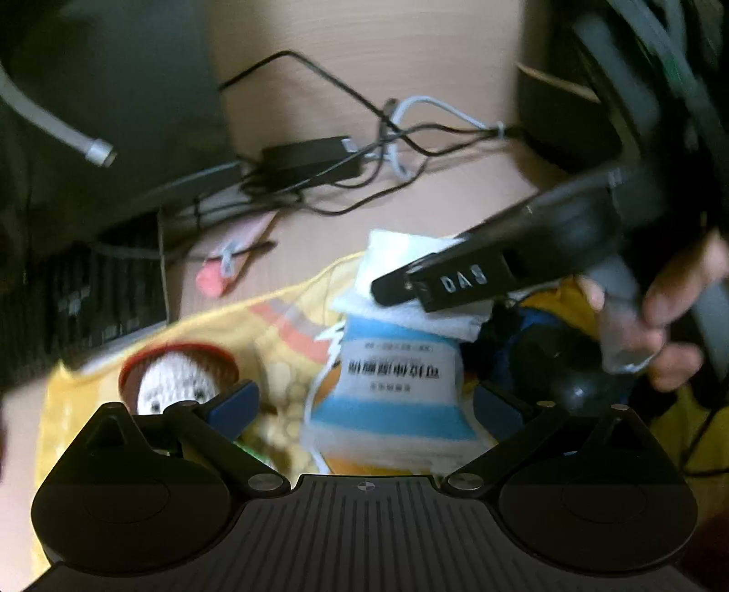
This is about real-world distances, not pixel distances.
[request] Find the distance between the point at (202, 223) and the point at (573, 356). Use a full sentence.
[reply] The distance of the point at (202, 223) from the point at (573, 356) is about 36.5cm.
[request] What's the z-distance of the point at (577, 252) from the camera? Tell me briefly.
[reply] The camera is separated from the point at (577, 252) by 8.7cm.
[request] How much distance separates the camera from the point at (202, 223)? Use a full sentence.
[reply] In this image, the depth of the point at (202, 223) is roughly 33.9cm.
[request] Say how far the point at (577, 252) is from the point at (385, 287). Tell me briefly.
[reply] The point at (577, 252) and the point at (385, 287) are 11.0cm apart.
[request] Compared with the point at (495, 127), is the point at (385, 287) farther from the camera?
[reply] no
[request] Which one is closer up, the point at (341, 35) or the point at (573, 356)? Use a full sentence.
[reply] When the point at (341, 35) and the point at (573, 356) are compared by distance to the camera, the closer is the point at (573, 356).
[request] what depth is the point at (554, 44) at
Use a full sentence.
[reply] Along the camera's viewing axis, the point at (554, 44) is 20.3cm out.
